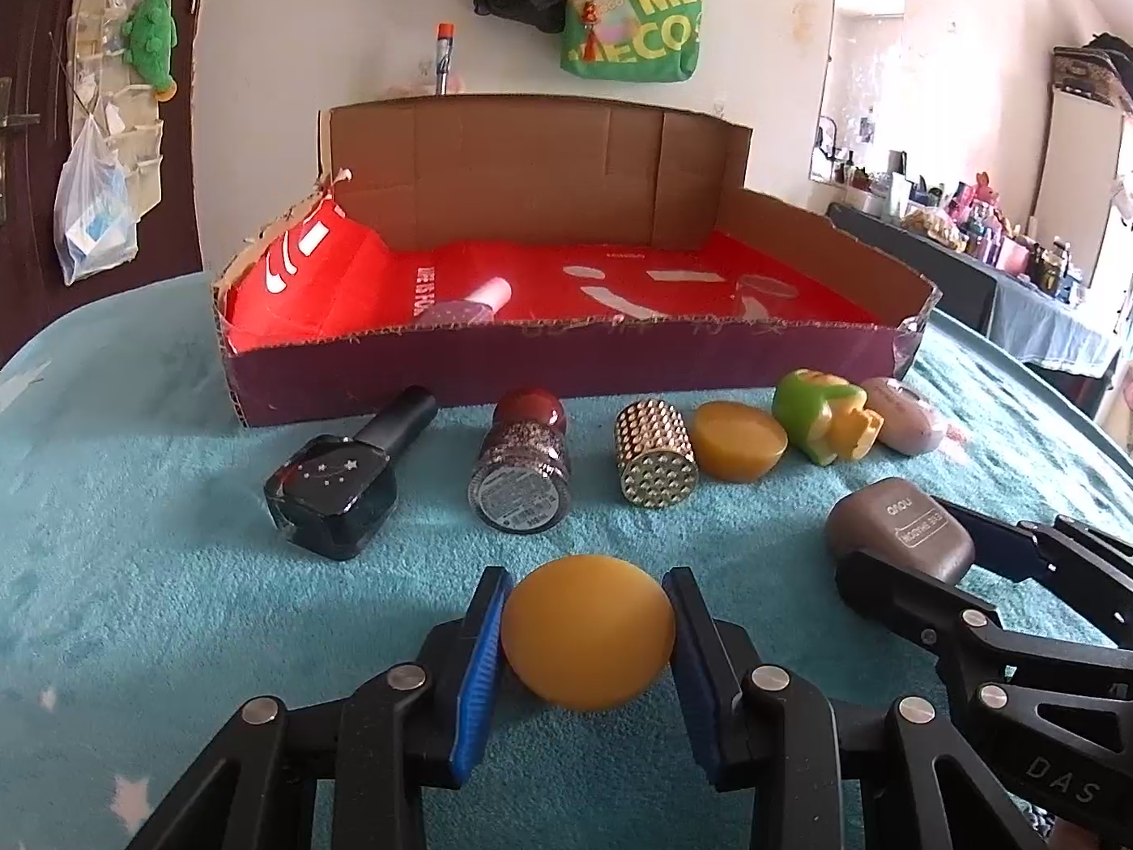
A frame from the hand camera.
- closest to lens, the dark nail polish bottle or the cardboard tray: the dark nail polish bottle
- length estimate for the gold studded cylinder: 4 centimeters
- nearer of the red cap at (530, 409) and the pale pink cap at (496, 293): the red cap
